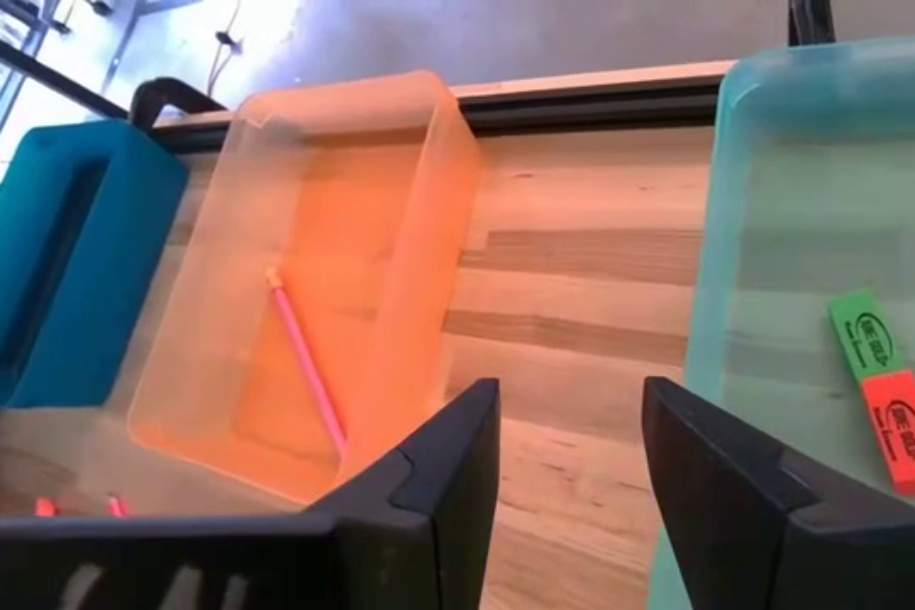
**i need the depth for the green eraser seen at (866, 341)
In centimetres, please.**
24.6

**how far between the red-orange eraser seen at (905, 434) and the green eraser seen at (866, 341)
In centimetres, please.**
4.2

